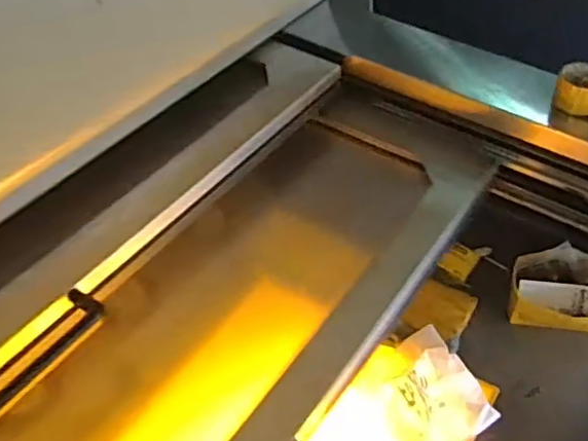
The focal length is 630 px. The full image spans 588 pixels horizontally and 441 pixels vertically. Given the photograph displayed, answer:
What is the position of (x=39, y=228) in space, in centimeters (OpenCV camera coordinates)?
(-33.1, 1.0, 94.7)

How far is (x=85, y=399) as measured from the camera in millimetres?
974

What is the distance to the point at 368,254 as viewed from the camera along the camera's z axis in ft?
3.690

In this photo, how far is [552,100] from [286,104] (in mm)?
476

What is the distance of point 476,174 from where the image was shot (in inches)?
40.20

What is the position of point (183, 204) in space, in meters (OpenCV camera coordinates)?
(-0.154, -0.026, 1.004)

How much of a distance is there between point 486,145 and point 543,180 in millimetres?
120

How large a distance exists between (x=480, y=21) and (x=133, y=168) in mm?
1069

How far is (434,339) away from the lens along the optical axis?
3.289 feet

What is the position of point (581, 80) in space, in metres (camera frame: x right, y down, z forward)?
(0.505, -0.247, 1.024)

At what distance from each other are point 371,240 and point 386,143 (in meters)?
0.175

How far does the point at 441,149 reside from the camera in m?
1.081

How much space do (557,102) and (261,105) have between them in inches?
20.42

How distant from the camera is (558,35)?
1.467 meters

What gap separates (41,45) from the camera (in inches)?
25.37

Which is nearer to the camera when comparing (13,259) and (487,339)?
(13,259)

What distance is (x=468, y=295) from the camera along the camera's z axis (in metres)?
1.068

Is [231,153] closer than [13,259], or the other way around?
[13,259]

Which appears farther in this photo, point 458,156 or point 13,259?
point 458,156

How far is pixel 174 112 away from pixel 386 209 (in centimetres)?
39.0

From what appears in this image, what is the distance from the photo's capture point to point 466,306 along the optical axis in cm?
105.5
